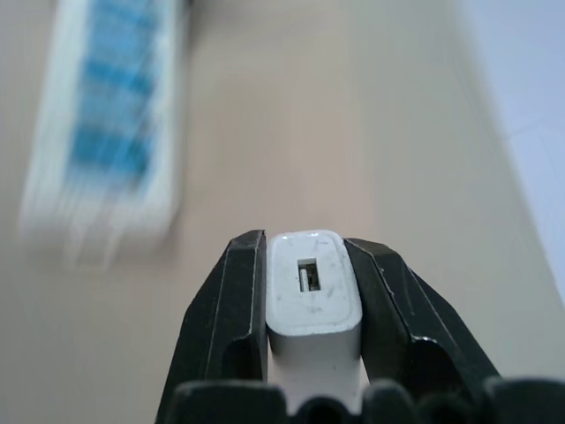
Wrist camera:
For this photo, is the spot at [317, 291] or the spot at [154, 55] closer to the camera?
the spot at [317, 291]
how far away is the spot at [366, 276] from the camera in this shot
about 8 cm
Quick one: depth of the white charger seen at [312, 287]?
about 8 cm
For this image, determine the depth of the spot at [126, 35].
about 19 cm
